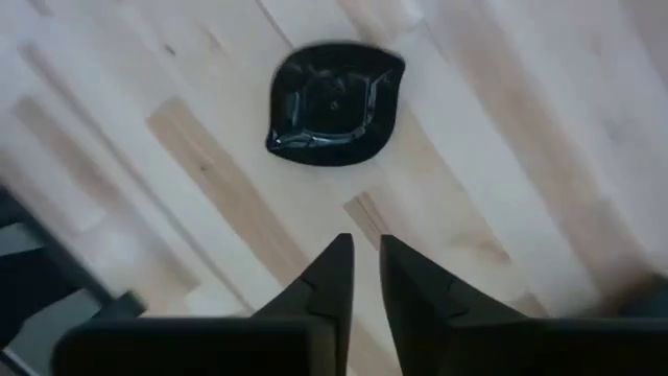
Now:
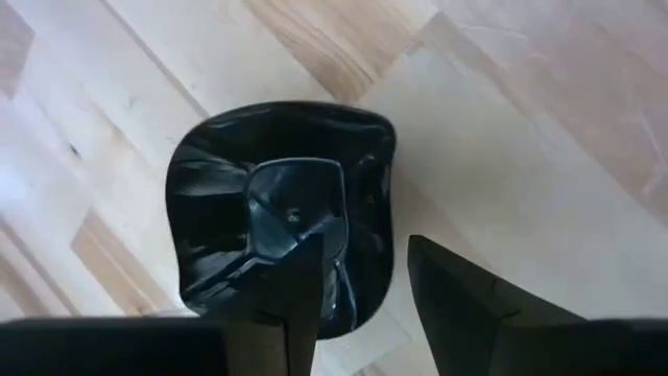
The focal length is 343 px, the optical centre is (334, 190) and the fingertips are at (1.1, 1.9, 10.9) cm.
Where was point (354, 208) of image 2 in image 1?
[371, 104]
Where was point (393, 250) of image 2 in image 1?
[391, 133]
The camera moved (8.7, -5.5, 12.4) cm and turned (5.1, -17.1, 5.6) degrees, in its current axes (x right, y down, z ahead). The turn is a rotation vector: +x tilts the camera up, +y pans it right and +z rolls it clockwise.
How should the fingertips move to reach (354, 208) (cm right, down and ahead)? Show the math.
Same point in image 1: (371, 104)
Lens distortion: small
Without the rotation = (371, 104) rotated by (-5.1, 17.1, -5.6) degrees = (471, 122)
Parallax in x = 471 - 354 = 117 px
Pixels from centre = 471 - 334 = 137 px
Depth = (focal length · move right - pixels from centre · move ahead) / parallax = (343 · 8.7 - 137 · 12.4) / 117 = (2984.1 - 1698.8) / 117 = 1285.3 / 117 = 11.0 cm
Right of the camera = (x - centre x) · depth / focal length = (354 - 334) · 11.0 / 343 = 0.6 cm
Down from the camera = (y - centre y) · depth / focal length = (208 - 190) · 11.0 / 343 = 0.6 cm
From the fingertips = (right, down, depth) - fingertips = (0.6, 0.6, 11.0) - (1.1, 1.9, 10.9) = (-0.5, -1.3, 0.1) cm
Would the fingertips close on that exact spot? maybe
